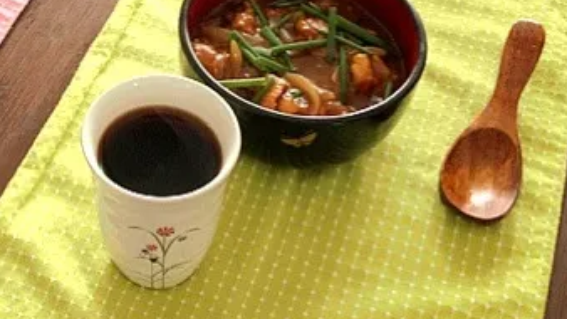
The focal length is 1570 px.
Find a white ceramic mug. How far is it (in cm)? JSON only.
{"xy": [160, 219], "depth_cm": 84.3}
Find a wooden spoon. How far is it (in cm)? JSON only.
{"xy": [494, 136], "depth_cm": 95.6}
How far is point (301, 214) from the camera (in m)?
0.932
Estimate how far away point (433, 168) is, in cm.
95.5
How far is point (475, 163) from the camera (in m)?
0.948
